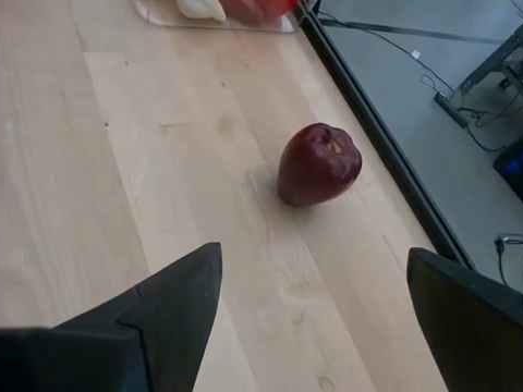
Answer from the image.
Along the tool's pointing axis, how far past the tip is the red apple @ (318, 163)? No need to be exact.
About 194 mm.
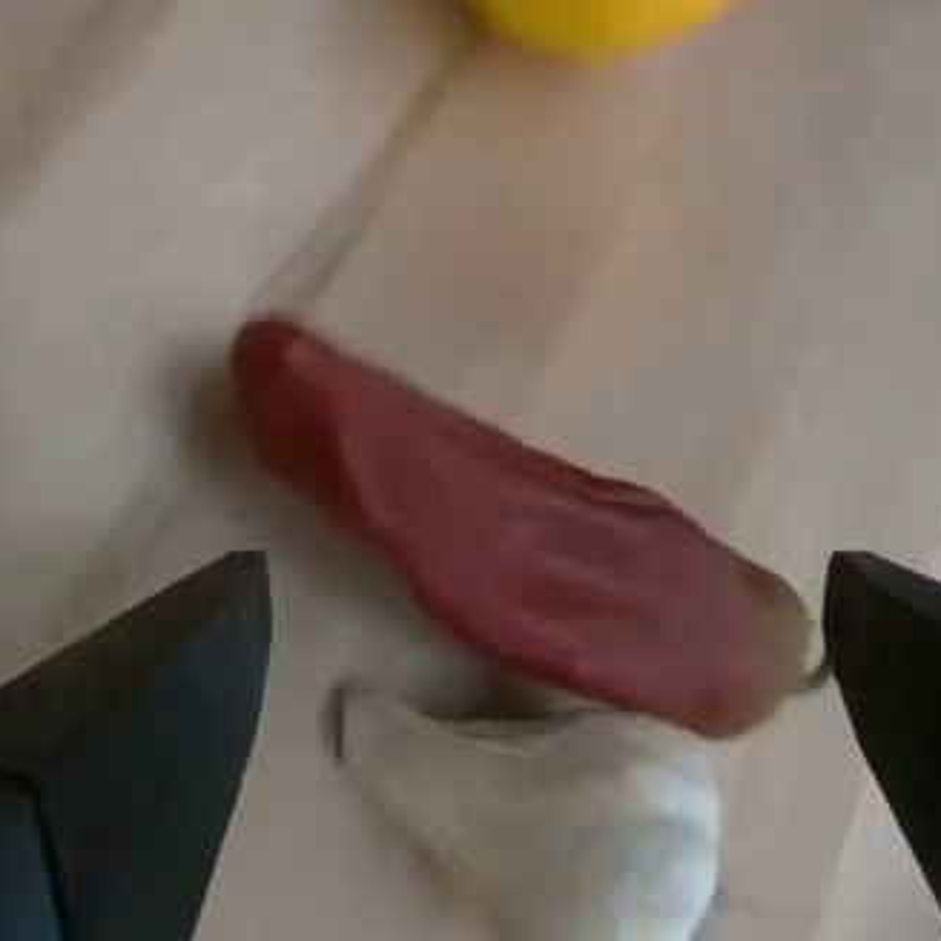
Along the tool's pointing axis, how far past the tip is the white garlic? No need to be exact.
About 21 mm.
